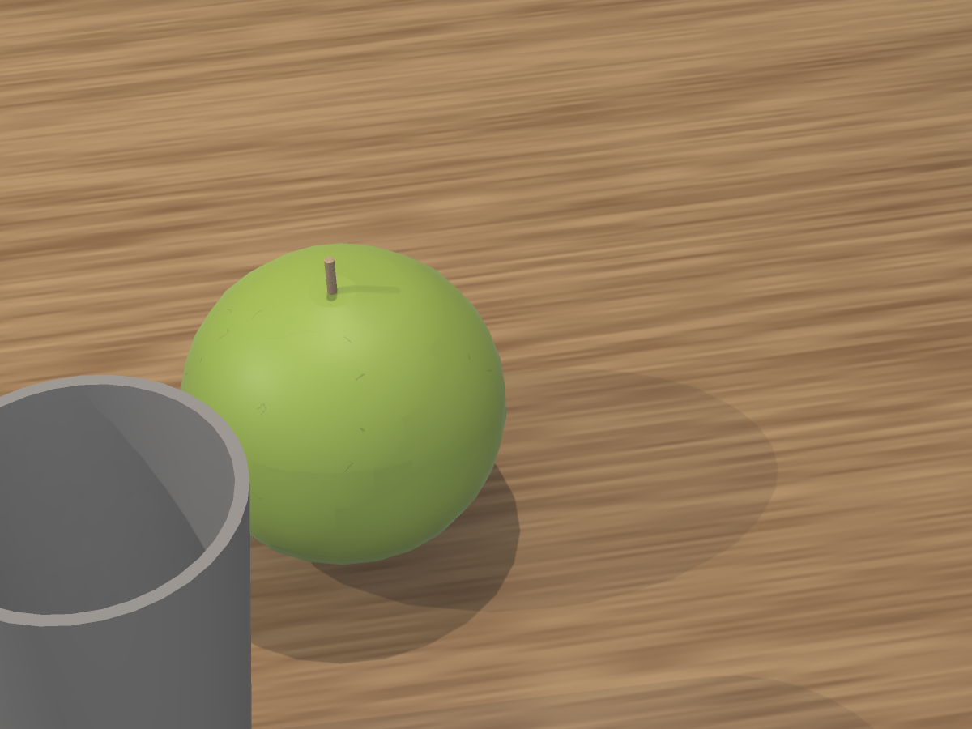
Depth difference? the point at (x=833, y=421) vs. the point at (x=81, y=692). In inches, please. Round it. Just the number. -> 7
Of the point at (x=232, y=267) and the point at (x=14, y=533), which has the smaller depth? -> point at (x=14, y=533)
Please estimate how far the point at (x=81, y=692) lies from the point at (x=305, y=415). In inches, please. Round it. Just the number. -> 5
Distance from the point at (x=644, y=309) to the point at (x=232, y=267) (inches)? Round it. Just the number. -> 5
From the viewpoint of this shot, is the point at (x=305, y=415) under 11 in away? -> No
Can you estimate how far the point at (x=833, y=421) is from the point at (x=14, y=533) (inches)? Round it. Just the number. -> 9
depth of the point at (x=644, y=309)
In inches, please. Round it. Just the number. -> 28
